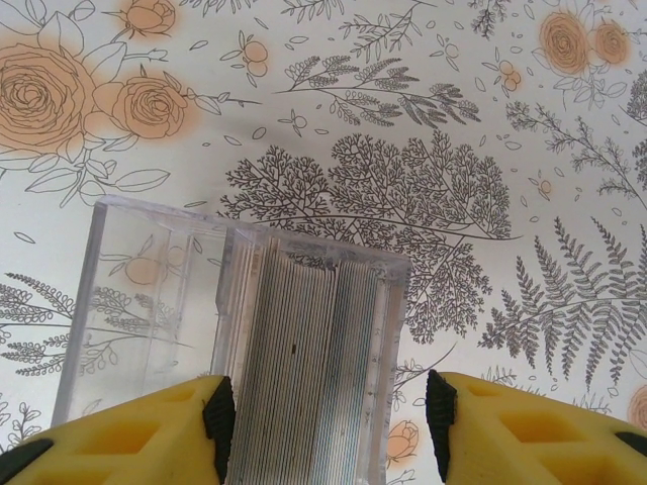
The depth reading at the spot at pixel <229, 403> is 9.0 cm.
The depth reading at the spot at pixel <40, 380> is 14.3 cm.
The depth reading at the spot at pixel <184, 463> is 6.3 cm.
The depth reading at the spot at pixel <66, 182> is 15.0 cm.
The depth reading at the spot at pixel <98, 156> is 15.4 cm.
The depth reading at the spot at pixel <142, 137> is 15.9 cm.
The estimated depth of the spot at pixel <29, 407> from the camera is 14.1 cm.
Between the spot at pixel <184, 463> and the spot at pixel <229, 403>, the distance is 2.7 cm.
